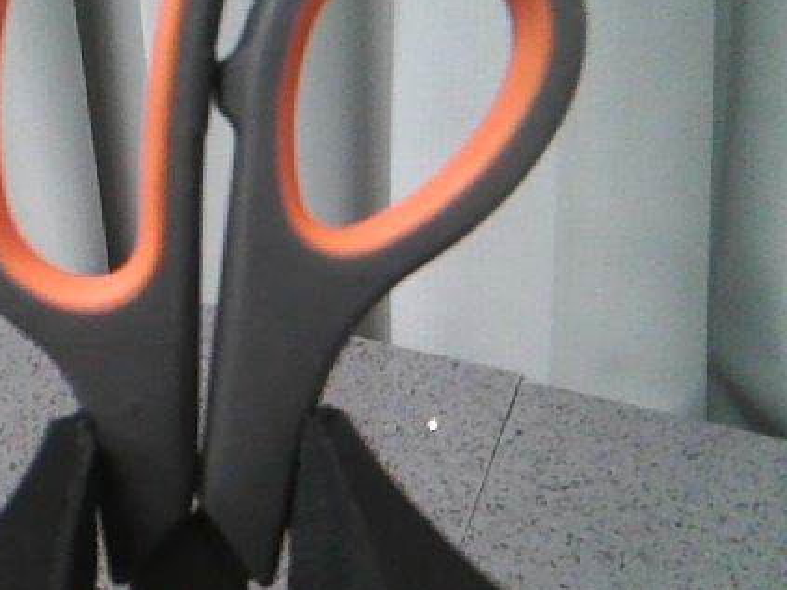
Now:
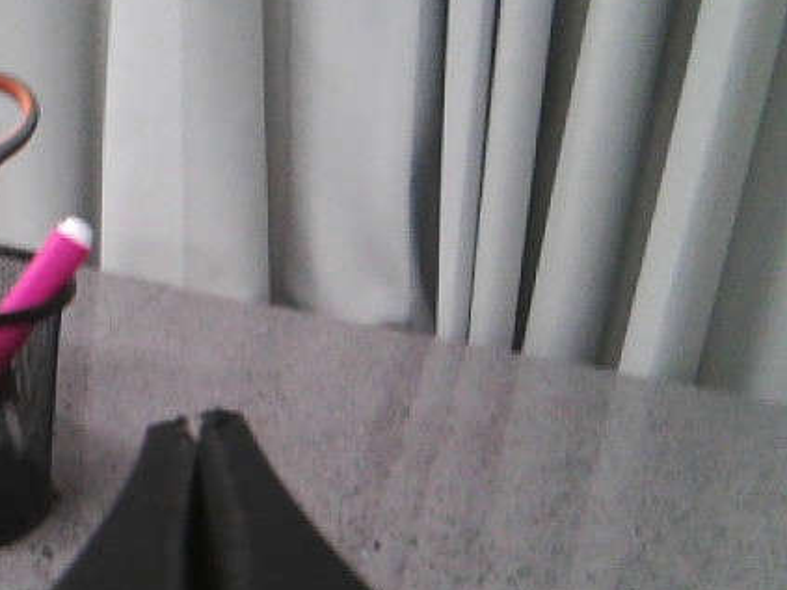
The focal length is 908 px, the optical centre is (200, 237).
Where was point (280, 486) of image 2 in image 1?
on the gripper
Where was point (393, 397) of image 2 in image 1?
out of view
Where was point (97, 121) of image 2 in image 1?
[369, 104]
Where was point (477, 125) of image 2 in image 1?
out of view
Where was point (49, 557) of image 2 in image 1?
out of view
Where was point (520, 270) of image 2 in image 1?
out of view
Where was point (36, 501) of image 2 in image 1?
out of view
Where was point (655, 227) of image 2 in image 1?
out of view
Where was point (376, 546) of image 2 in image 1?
out of view
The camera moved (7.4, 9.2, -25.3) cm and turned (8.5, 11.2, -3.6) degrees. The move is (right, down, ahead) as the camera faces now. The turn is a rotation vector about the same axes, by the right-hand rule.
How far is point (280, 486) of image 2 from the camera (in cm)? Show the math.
Match in image 1: it moves with the camera, so can't triangulate
Depth ≈ 9.3 cm
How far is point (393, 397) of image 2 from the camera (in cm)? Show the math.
Match in image 1: out of view, so can't triangulate
Depth ≈ 50.6 cm
